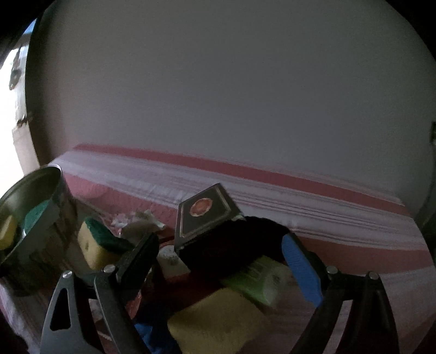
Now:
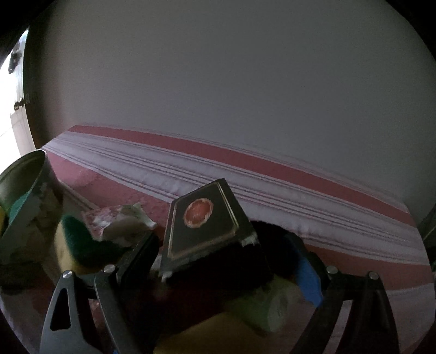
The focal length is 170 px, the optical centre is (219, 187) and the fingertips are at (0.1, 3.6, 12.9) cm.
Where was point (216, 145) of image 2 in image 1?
[213, 159]
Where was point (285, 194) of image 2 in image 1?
[276, 196]
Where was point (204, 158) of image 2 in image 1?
[203, 170]
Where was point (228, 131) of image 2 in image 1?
[223, 145]
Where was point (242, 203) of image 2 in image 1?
[237, 205]
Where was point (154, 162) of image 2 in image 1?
[159, 175]
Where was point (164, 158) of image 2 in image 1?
[167, 172]
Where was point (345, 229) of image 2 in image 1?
[334, 222]
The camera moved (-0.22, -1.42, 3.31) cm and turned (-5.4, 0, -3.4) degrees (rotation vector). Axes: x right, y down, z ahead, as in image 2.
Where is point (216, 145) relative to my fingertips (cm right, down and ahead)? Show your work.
In image 1: (213, 159)
Lens distortion: small
Corrected for the turn = (213, 159) rotated by (5.4, 0, 3.4) degrees = (215, 142)
Shift in y = 142 − 145 = -3 px, too small to triangulate
Depth by eye ≈ 32.3 cm
Right of the camera ≈ -0.6 cm
Down from the camera ≈ -8.3 cm
From the fingertips = (right, down, depth) − fingertips = (-0.6, -8.3, 32.3) − (0.1, 3.6, 12.9) = (-0.7, -11.9, 19.4) cm
Would the fingertips close on that exact spot? no
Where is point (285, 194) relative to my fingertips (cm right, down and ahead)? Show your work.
In image 1: (276, 196)
Lens distortion: too large to triangulate
Depth by eye ≈ 22.9 cm
Right of the camera ≈ 9.4 cm
Down from the camera ≈ 0.9 cm
From the fingertips = (right, down, depth) − fingertips = (9.4, 0.9, 22.9) − (0.1, 3.6, 12.9) = (9.3, -2.7, 10.0) cm
Would the fingertips close on that exact spot? no
